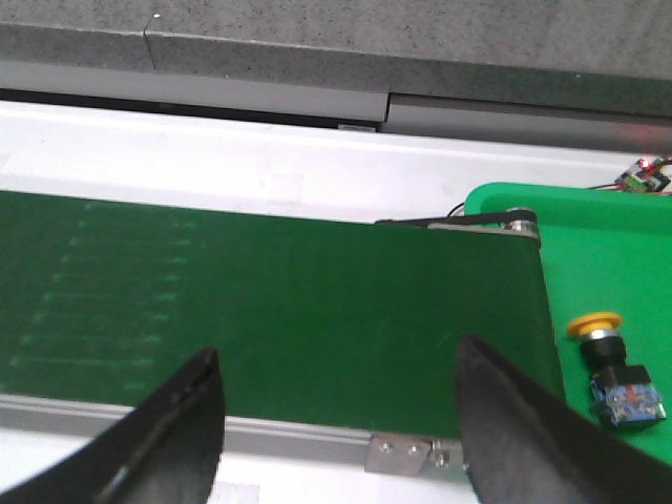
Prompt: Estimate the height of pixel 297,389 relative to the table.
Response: 6.9cm

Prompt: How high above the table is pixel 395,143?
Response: 0.0cm

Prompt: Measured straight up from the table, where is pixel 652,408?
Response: 3.3cm

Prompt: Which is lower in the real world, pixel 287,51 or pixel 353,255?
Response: pixel 353,255

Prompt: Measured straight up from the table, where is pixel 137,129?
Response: 0.0cm

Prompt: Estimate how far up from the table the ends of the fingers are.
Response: 24.2cm

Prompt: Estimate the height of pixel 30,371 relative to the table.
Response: 7.0cm

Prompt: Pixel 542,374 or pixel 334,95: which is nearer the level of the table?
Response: pixel 334,95

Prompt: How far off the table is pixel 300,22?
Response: 9.4cm

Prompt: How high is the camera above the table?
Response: 35.4cm

